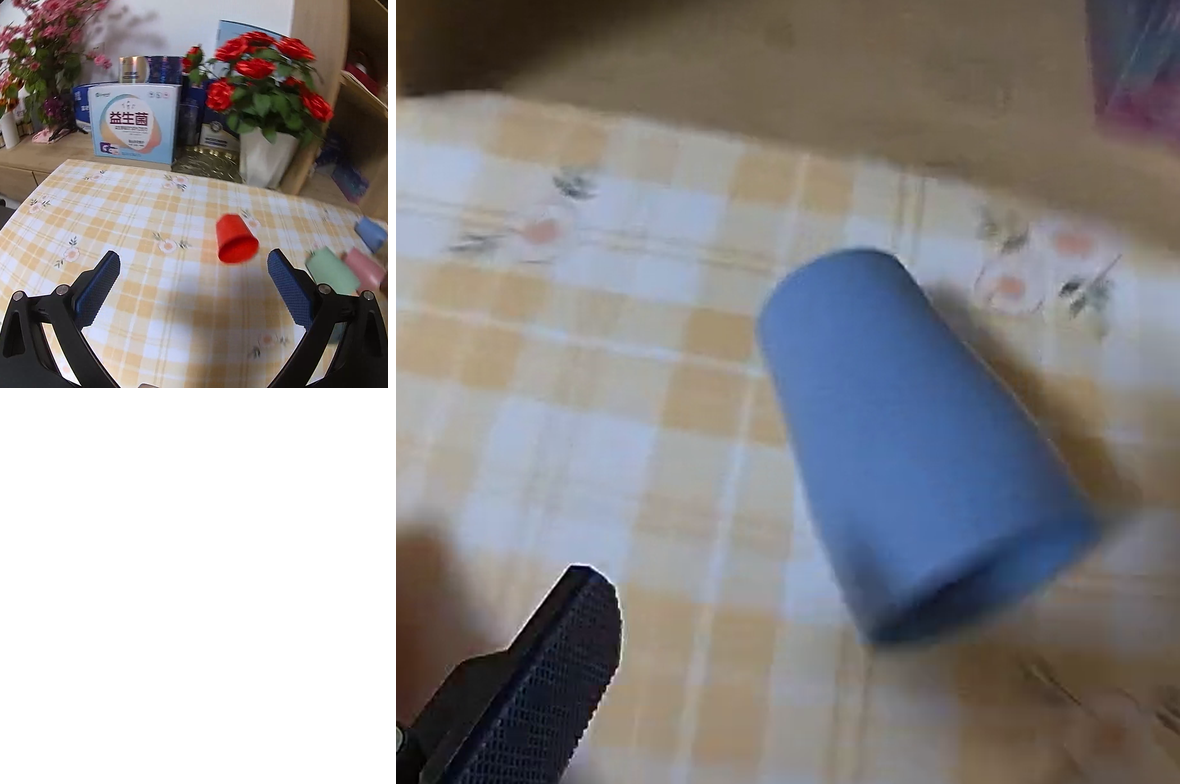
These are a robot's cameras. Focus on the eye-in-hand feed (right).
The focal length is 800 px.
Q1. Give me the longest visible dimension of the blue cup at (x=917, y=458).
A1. 0.125 m.

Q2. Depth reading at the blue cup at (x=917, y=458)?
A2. 0.197 m.

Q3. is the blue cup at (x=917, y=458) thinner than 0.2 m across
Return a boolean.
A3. True

